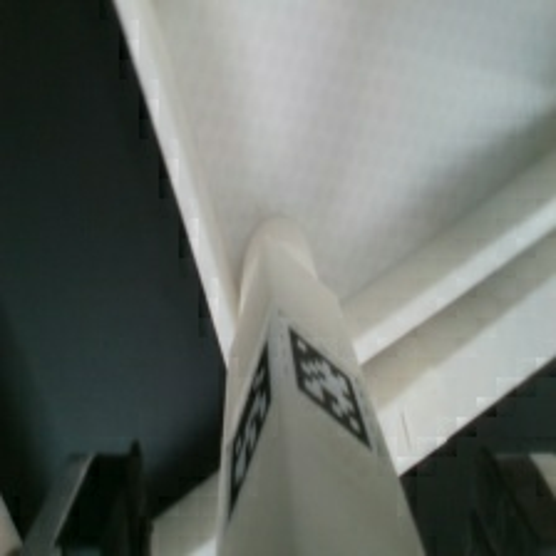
**The point at [281, 60] is how far from the point at [165, 440], in mm? Roughly is fine.**
around 121 millimeters

**The point at [524, 294] is how far from the point at [418, 465], in mm? Roughly is fine.**
around 74 millimeters

**The point at [487, 103] is how far from the point at [425, 35], in mm? Roughly is fine.**
around 34 millimeters

**How far is the point at [527, 184] from where the picture was taken, in mm? Roughly is fine.**
around 182 millimeters

**From the camera, how far is the point at [425, 35], in mm? Roughly is fine.**
around 170 millimeters

**what depth is the point at [487, 103] at
(Unit: mm) Roughly is fine.**
around 177 millimeters

**How far into the scene is the point at [524, 294], counting from the camera, in mm? Roughly is fine.**
around 173 millimeters

